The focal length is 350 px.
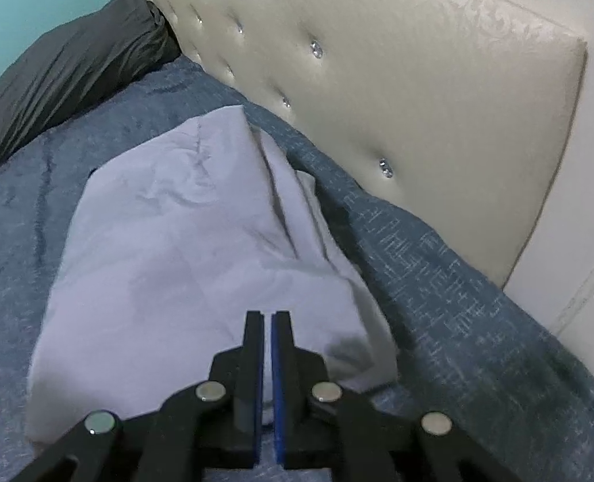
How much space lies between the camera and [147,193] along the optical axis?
296mm

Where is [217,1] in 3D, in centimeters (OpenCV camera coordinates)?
(-11.5, -37.2, 44.9)

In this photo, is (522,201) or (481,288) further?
(481,288)

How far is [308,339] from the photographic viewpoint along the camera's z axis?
0.176 metres

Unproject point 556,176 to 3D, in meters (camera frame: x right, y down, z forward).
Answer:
(0.168, -0.039, 0.180)

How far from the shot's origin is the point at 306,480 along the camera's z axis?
0.661 feet

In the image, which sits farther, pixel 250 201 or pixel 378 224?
pixel 378 224

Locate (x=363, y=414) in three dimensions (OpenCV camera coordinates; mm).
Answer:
(16, 39, 72)

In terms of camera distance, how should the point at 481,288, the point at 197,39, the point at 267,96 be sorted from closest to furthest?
the point at 481,288, the point at 267,96, the point at 197,39

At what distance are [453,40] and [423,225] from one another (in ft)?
0.541

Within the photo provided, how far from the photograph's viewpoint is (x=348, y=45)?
275 mm

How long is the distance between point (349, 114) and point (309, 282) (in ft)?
0.674

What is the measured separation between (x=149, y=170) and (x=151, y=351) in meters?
0.204

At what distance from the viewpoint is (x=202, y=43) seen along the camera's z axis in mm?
619

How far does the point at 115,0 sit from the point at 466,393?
1.115 meters

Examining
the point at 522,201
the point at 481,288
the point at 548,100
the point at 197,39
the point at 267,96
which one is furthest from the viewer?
the point at 197,39

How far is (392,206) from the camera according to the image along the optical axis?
326mm

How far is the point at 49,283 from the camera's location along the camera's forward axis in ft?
1.291

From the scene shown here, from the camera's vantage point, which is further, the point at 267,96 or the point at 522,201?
the point at 267,96

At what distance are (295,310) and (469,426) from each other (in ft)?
0.498

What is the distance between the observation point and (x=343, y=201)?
34.4 cm

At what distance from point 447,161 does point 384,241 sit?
3.57 inches

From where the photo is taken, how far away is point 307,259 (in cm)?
22.0
